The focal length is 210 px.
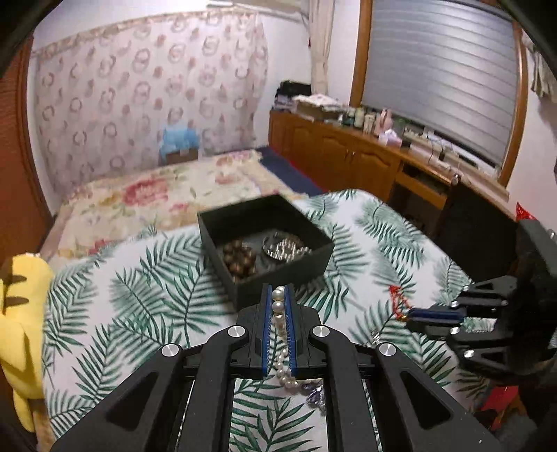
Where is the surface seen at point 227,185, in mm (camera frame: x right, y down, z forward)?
(-258, -261, 1046)

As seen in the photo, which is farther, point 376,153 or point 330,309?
point 376,153

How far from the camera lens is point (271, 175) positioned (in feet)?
3.889

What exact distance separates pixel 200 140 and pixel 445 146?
2.124 meters

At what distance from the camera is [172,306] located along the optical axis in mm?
219

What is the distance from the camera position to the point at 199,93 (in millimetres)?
1547

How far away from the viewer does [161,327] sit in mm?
195

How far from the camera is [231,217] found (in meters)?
0.292

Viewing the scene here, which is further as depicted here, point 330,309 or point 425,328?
point 330,309

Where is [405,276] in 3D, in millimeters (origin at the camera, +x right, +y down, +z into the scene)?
(196, 61, 287)

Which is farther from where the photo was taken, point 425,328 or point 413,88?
point 413,88

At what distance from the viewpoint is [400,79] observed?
118.5 cm

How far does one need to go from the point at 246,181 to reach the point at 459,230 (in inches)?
41.16

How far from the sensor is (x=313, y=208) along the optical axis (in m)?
0.394

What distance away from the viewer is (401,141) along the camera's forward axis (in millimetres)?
1222

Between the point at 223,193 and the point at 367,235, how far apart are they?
775mm

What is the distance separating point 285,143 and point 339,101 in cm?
71.6

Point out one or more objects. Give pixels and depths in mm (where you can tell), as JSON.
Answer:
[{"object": "white pearl necklace", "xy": [279, 308]}, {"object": "wooden cabinet", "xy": [348, 156], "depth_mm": 1436}, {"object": "black open box", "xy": [265, 239], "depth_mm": 294}, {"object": "yellow plush toy", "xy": [21, 320]}, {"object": "silver bracelet", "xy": [284, 246]}, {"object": "bed", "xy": [157, 198], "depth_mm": 909}]
